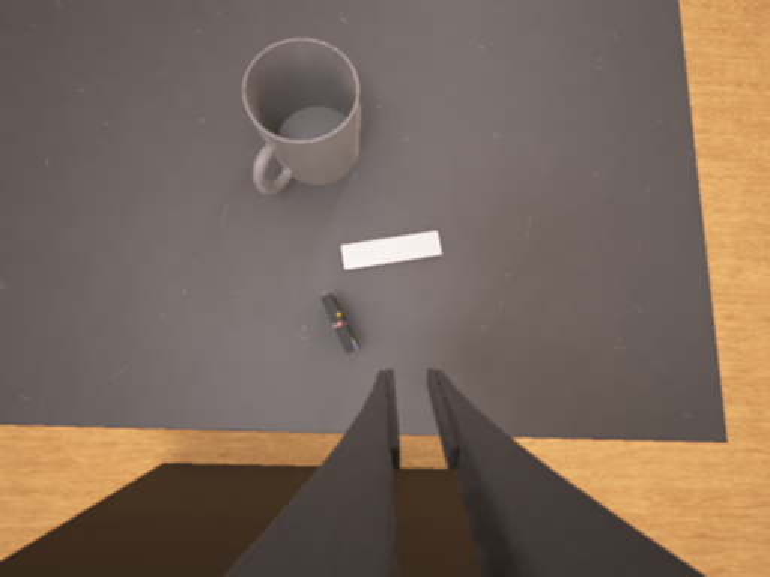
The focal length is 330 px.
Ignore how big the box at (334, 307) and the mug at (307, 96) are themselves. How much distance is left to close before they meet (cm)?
10.9 cm.
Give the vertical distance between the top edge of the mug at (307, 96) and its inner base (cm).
7.7 cm.
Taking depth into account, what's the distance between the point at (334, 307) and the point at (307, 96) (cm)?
22.2 cm.
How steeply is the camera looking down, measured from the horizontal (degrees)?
82 deg.
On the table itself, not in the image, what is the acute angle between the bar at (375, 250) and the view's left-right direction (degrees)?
10 deg.
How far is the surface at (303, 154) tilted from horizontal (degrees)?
88 deg.
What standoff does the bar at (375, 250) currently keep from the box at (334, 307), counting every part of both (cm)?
3.0 cm.
